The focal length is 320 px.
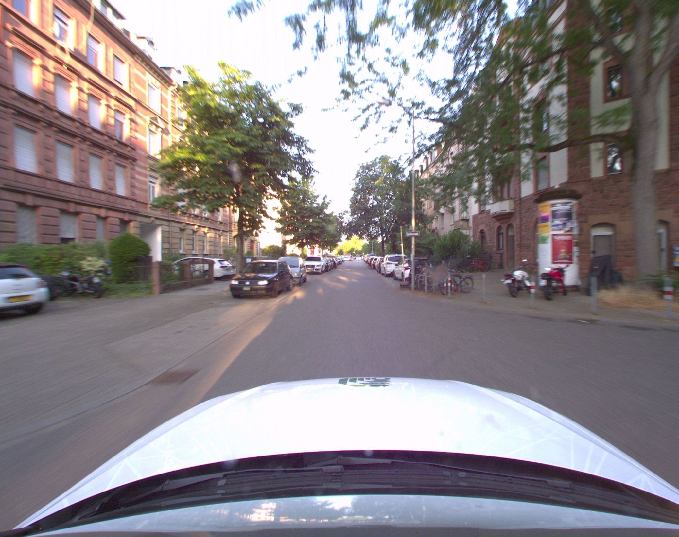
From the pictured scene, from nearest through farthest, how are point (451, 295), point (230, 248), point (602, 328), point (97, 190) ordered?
point (602, 328) < point (451, 295) < point (97, 190) < point (230, 248)

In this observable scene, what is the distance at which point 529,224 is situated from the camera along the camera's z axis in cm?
2077

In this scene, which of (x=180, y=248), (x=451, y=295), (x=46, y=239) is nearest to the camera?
(x=451, y=295)

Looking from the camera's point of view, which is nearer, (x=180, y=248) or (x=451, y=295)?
(x=451, y=295)

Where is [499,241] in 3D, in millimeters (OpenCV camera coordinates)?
(13423, -2198, 25550)

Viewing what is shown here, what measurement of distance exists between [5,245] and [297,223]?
19239mm

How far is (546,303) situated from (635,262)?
316cm

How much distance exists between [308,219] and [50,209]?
724 inches

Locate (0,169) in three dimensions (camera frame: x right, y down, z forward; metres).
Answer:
(-14.44, -4.21, 14.48)

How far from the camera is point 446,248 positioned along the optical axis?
26.7 metres

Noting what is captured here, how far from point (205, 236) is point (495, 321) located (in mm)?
30952

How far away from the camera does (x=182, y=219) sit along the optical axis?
2830 centimetres

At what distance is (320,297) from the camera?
493 inches

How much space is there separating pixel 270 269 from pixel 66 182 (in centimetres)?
1214

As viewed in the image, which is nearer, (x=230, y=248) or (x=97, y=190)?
(x=97, y=190)

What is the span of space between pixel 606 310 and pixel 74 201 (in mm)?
24059

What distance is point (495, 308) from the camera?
9.37 meters

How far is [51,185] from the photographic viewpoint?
1672 centimetres

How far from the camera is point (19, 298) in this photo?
8.78 meters

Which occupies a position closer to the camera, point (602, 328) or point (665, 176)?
point (602, 328)

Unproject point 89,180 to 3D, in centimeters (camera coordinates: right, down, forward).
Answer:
(-1431, -504, 1914)

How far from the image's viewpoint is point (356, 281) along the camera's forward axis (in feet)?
62.8

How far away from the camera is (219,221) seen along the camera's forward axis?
3652cm
